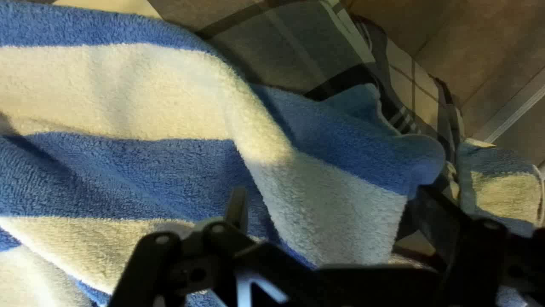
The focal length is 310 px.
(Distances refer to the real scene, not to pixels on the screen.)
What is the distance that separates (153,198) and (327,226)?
0.389 feet

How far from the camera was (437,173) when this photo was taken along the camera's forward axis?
0.723ft

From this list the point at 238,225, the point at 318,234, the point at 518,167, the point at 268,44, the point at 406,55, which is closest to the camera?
the point at 238,225

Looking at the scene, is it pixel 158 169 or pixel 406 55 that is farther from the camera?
pixel 406 55

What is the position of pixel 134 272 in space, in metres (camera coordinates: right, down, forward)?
(-0.041, 0.034, 0.091)

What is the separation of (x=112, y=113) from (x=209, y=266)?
16.3 centimetres

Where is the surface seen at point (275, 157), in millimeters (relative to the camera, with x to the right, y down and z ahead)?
(1, 1, 198)

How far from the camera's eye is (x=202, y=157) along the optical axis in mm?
224

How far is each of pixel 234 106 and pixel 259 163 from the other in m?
0.04

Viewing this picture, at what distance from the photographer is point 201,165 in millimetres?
222

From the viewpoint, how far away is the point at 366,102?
299 mm

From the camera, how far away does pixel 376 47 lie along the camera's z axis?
710 millimetres

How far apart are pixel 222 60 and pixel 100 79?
9.2 centimetres

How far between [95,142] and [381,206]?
20.4cm

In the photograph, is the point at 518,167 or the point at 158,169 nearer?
the point at 158,169

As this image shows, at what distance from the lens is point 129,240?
20.6 centimetres

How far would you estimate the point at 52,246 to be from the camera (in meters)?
0.20

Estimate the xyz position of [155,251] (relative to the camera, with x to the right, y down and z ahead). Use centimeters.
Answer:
(-3.8, 3.1, 10.0)

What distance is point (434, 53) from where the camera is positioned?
1.47 m

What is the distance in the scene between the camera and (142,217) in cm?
21.1

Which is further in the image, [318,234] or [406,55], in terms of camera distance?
[406,55]

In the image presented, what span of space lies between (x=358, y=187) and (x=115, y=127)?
179 mm

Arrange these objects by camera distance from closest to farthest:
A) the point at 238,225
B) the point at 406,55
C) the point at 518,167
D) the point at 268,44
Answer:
the point at 238,225
the point at 268,44
the point at 518,167
the point at 406,55
